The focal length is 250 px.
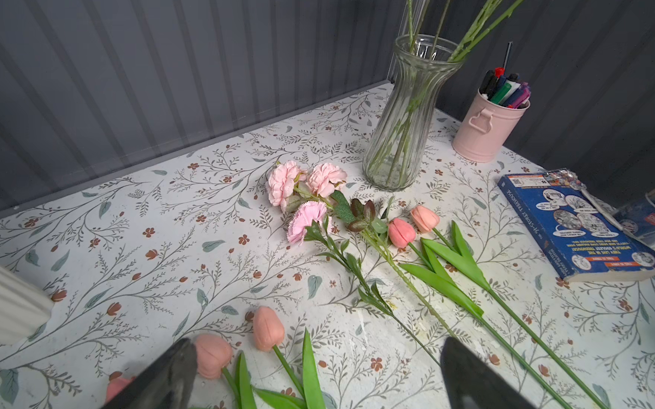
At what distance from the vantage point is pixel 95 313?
0.943 ft

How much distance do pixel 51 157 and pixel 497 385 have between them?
0.598 metres

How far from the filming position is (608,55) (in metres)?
0.479

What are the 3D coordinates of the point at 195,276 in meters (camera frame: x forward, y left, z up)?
(0.329, 0.178, -0.091)

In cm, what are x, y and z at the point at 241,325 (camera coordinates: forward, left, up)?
(29.8, 10.4, -13.7)

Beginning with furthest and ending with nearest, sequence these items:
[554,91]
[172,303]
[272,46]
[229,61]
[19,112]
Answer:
[554,91] > [272,46] > [229,61] > [19,112] > [172,303]

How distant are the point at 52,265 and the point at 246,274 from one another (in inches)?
10.21

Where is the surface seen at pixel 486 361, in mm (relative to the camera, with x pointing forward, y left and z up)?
(305, -188, -174)

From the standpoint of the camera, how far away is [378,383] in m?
0.277

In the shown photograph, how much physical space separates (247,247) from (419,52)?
1.198ft

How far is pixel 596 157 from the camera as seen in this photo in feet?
1.797

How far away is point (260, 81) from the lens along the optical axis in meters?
0.544

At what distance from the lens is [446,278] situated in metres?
0.355

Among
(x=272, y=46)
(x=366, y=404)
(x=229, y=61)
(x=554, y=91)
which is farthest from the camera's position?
(x=554, y=91)

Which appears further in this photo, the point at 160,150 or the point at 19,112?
the point at 160,150

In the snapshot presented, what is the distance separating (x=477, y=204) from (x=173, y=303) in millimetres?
510

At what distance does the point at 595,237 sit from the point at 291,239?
47.2 cm

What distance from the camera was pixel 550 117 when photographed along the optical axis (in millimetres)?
576

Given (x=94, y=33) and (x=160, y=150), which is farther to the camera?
(x=160, y=150)

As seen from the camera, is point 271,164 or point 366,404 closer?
point 366,404

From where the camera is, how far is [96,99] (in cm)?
38.2

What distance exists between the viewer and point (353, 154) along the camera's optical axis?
53.2 centimetres

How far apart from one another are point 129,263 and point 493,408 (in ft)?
1.347
